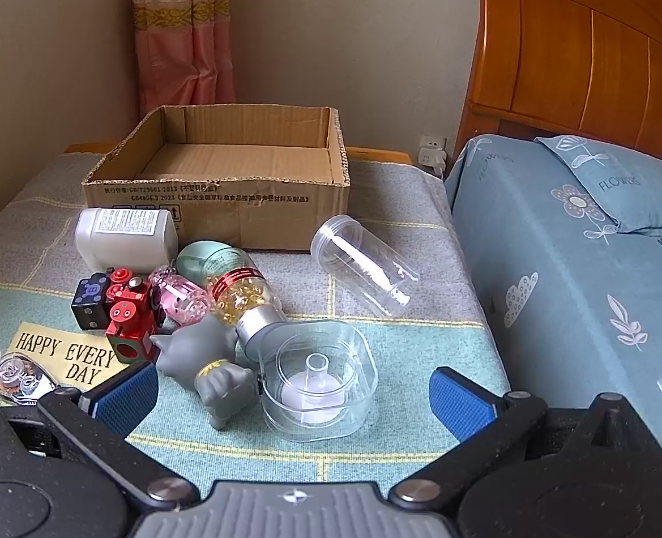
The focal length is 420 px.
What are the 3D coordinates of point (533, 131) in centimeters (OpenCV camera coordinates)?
(59.6, -39.5, 108.6)

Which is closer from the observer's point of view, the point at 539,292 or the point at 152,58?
the point at 539,292

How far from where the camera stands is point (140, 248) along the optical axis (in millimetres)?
334

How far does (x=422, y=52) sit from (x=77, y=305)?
3.932 ft

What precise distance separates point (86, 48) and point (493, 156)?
37.83 inches

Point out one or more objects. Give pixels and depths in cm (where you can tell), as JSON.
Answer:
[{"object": "shallow brown cardboard box", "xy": [220, 199], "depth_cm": 36.5}, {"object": "orange wooden headboard", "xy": [608, 63], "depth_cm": 96.7}, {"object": "grey rubbery figurine", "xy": [210, 363], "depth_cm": 25.6}, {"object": "woven teal checked cloth", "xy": [364, 453], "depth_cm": 25.6}, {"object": "clear plastic tube", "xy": [364, 272]}]

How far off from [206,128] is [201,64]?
446mm

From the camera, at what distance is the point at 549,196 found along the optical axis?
84.5cm

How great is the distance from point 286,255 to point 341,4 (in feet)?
3.277

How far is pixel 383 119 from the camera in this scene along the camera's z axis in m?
1.284

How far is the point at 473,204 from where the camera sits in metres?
1.043

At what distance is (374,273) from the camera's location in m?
0.355

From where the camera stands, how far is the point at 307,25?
109.6 cm

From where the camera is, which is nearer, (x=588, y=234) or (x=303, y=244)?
(x=303, y=244)

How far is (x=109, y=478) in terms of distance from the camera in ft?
0.188

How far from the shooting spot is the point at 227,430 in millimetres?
259

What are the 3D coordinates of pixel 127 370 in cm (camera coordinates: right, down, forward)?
(-5.8, 3.0, 11.0)

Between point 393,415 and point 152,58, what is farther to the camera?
point 152,58
